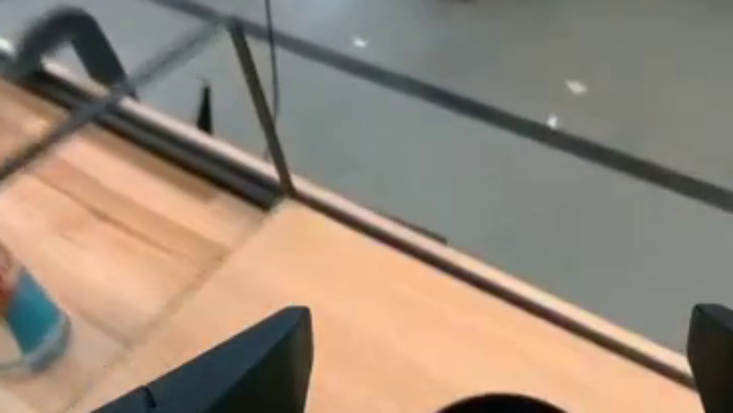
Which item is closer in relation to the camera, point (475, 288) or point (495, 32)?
point (475, 288)

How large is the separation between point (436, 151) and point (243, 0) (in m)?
1.115

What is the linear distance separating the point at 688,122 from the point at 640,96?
0.529 feet

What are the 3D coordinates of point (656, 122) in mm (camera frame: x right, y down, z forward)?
(810, -237, 1717)

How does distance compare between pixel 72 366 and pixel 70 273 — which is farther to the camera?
pixel 70 273

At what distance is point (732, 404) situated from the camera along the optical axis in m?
0.087

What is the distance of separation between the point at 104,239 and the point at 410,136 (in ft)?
4.466

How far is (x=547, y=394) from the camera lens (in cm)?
32.0

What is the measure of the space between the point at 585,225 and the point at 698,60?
0.782 meters

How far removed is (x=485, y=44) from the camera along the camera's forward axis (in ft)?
6.742

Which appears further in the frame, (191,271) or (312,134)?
(312,134)

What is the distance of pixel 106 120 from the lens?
1.906ft

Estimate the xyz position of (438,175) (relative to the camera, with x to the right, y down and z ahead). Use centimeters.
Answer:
(19.2, -8.1, 169.1)

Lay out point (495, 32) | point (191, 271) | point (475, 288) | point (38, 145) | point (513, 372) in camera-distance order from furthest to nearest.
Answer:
point (495, 32) > point (191, 271) > point (475, 288) > point (513, 372) > point (38, 145)

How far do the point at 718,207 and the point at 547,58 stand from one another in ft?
2.397

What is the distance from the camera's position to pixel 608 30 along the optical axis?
6.624 feet

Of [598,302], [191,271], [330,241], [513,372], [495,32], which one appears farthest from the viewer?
[495,32]

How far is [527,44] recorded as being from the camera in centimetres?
202.6

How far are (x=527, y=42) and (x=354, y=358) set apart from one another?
6.116 ft

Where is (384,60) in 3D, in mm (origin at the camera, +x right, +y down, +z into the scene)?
(64, -463, 2070)

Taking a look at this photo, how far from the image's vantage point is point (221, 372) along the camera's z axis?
8.1 cm

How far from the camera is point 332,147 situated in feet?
5.967

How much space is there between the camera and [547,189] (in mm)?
1604
